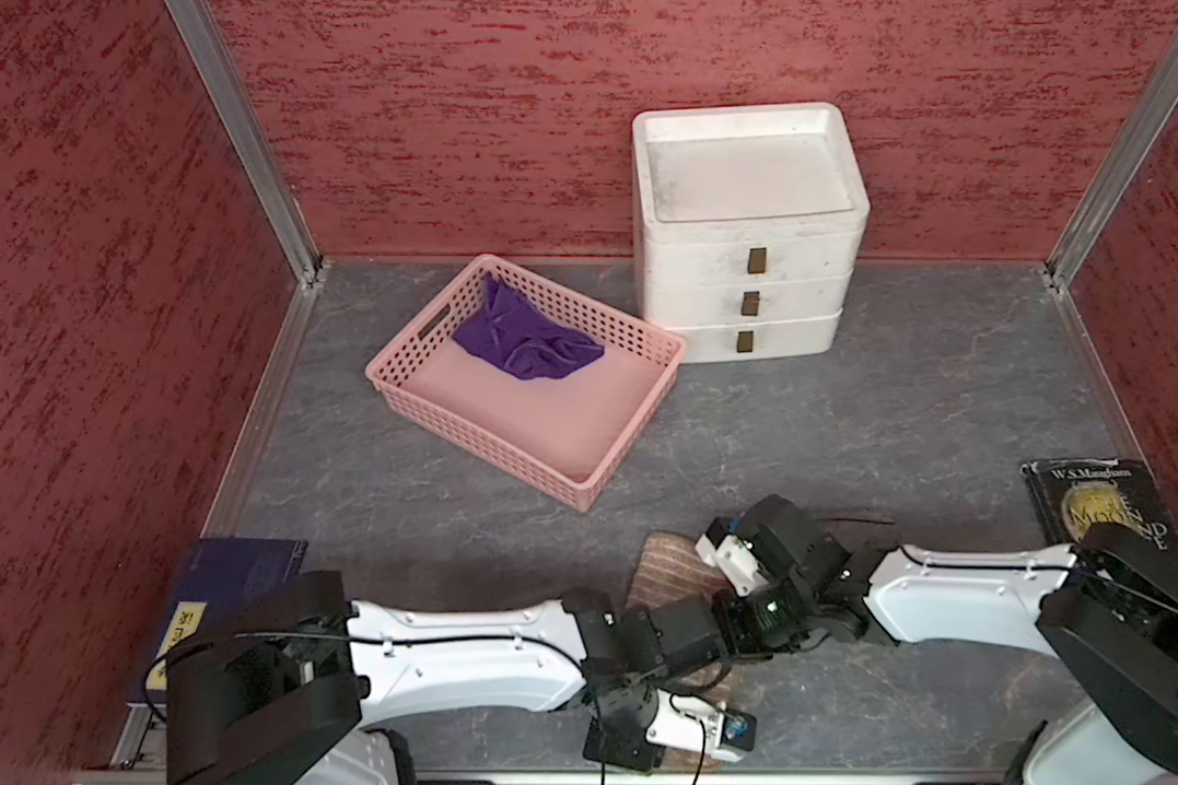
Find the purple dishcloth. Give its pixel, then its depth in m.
(511, 334), 1.100 m
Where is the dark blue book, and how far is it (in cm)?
(259, 570), 91.0 cm
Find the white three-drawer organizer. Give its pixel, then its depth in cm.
(744, 269), 97.7 cm
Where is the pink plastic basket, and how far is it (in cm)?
(568, 435), 103.9 cm
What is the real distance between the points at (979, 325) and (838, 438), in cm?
30.2
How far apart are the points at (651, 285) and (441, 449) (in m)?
0.343
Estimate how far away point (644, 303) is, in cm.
104.0
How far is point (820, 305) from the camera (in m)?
1.042
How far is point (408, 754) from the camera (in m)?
0.689
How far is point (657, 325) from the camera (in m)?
1.051
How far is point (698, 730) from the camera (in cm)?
69.1
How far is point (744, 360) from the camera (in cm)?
110.2
